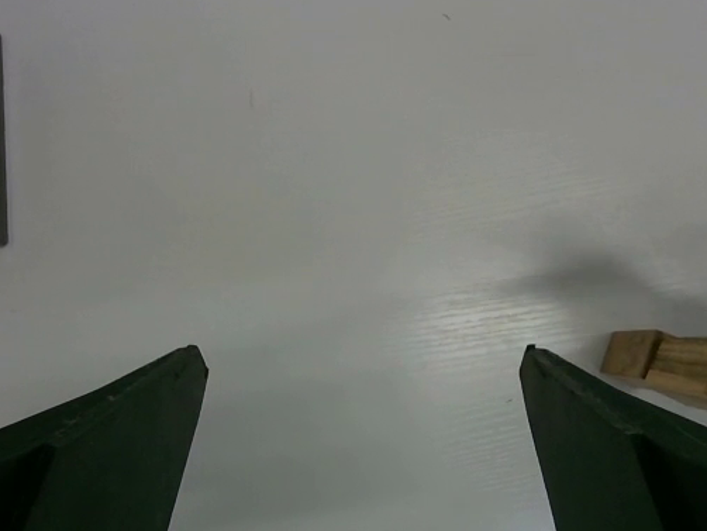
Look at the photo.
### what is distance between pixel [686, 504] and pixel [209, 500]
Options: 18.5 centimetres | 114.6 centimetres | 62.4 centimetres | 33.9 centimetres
33.9 centimetres

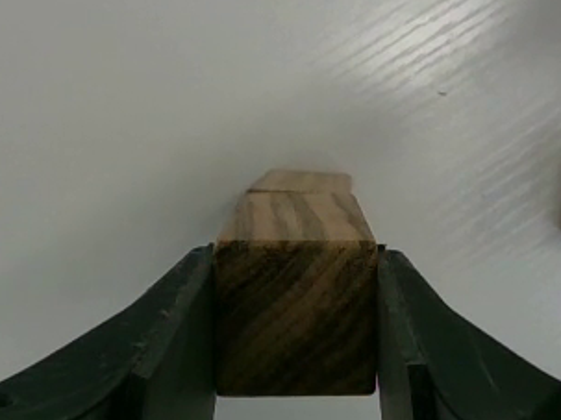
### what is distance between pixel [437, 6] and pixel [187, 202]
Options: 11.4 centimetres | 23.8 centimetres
11.4 centimetres

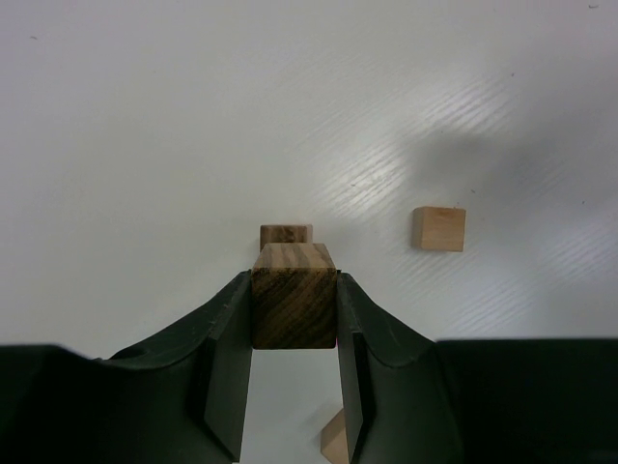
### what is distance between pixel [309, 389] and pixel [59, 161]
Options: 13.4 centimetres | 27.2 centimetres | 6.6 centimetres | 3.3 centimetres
27.2 centimetres

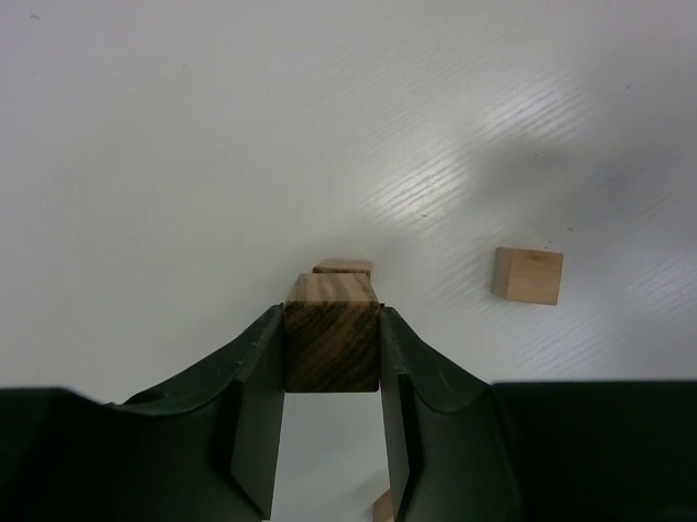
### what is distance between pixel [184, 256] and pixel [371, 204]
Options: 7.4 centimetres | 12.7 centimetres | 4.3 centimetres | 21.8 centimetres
12.7 centimetres

